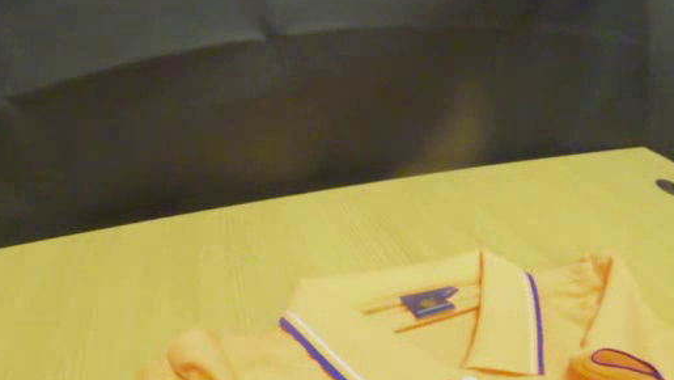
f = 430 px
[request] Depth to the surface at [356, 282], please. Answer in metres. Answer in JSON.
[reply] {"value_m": 0.272}
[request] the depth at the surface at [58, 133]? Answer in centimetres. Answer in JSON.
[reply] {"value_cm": 39.1}
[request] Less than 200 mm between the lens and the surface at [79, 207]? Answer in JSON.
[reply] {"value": false}
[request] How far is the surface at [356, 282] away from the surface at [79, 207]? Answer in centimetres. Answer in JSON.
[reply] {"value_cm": 35.9}
